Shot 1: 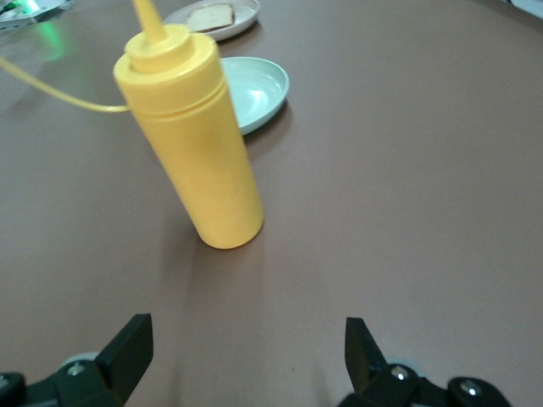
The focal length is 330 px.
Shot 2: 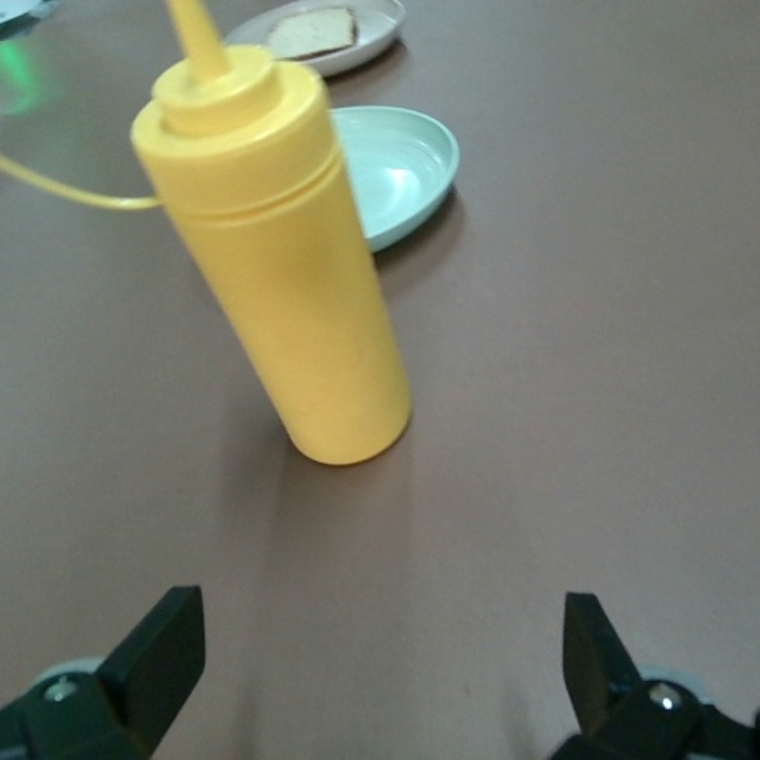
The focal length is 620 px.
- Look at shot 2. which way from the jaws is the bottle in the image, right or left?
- left
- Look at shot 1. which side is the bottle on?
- left
